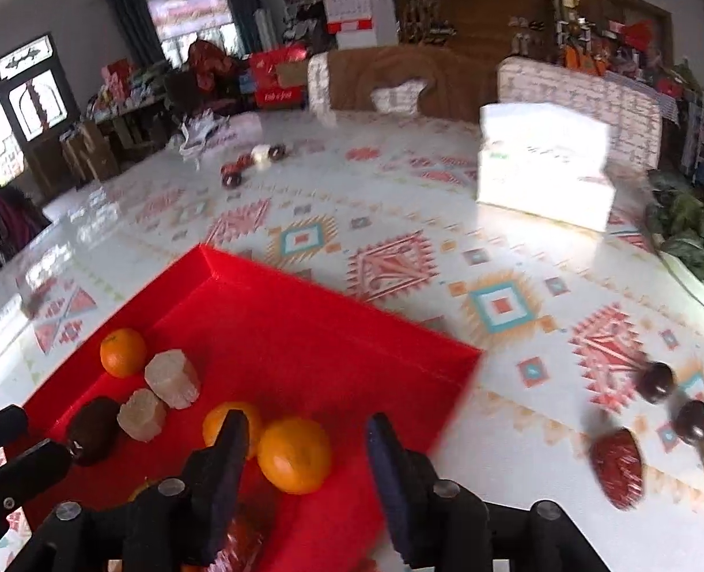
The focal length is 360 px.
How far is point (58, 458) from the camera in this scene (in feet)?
0.311

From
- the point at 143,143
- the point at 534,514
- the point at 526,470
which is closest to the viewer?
the point at 534,514

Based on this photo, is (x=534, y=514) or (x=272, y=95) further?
(x=272, y=95)

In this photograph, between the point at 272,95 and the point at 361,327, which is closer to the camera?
the point at 361,327

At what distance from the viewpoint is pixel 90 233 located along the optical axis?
44.2 centimetres

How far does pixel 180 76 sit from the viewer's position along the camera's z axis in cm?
273.3

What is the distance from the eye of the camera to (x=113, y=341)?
0.204m

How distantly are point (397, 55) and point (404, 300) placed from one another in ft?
2.499

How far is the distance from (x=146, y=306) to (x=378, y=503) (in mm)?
222

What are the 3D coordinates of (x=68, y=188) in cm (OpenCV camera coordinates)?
(-363.5, -144.4, 344.6)

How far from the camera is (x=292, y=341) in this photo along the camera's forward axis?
0.228 m

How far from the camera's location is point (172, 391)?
0.180 meters

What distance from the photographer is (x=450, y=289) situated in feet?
0.836

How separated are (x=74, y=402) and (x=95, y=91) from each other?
539.7 centimetres

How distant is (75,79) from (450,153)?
5372mm

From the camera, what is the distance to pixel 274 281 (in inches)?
9.48

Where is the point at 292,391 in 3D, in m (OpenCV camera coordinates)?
(-0.035, 0.062, 0.199)

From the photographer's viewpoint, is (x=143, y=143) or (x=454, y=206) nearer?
(x=454, y=206)

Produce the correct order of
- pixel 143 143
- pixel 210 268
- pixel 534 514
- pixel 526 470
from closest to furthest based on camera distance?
pixel 534 514, pixel 526 470, pixel 210 268, pixel 143 143

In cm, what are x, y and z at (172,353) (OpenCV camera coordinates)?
(-10.7, 3.9, 19.0)

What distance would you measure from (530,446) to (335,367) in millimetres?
125

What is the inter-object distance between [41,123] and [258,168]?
5001 millimetres

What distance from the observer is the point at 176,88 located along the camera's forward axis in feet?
9.024
